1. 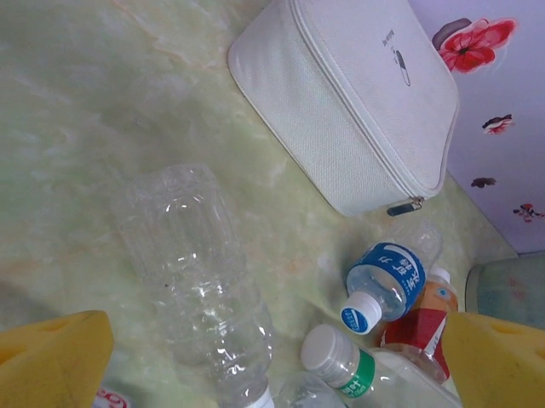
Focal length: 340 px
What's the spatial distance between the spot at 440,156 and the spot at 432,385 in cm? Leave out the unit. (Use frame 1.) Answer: 21.7
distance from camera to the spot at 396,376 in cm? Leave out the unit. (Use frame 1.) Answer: 27.3
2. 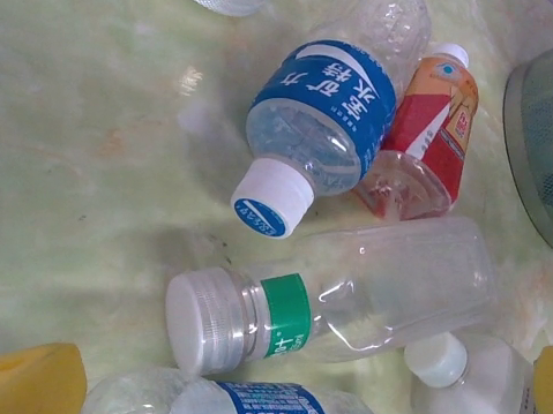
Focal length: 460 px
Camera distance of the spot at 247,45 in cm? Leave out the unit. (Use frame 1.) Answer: 28.9
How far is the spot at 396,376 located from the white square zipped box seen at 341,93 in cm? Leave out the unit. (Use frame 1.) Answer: 23.5
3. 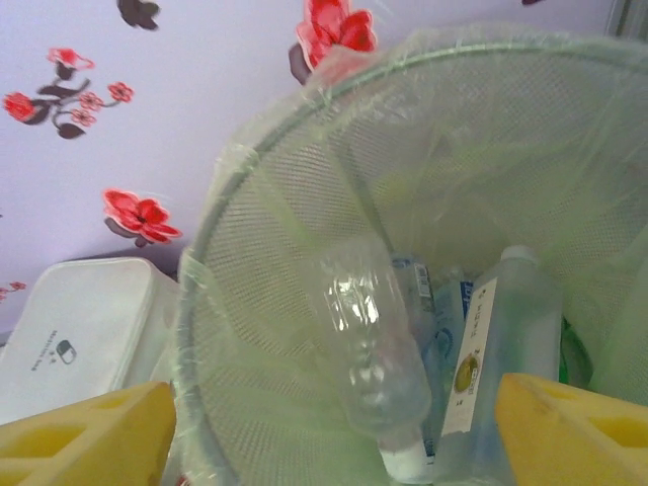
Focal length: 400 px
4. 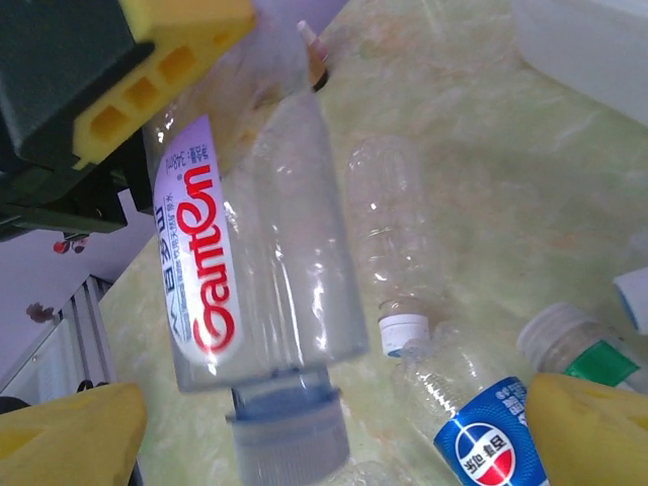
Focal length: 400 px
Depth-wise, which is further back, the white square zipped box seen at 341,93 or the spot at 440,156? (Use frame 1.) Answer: spot at 440,156
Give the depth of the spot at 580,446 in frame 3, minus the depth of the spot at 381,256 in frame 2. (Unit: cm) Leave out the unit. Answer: -14.2
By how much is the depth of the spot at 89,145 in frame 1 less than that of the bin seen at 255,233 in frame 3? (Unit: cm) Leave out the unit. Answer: 3.5
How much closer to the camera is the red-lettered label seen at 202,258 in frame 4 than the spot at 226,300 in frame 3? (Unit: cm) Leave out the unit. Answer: 11.5
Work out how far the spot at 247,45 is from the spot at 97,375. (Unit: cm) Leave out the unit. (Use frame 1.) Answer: 27.2
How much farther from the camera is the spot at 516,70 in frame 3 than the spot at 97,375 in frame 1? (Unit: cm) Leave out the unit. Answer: 13.0
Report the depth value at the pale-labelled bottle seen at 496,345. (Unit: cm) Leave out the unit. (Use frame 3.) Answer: 28.0
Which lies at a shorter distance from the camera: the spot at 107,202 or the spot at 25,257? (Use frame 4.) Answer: spot at 107,202
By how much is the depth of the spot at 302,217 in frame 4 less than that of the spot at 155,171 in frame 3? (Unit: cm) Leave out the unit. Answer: 35.5
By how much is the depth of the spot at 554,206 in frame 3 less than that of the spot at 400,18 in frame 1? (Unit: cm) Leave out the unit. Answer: 10.3
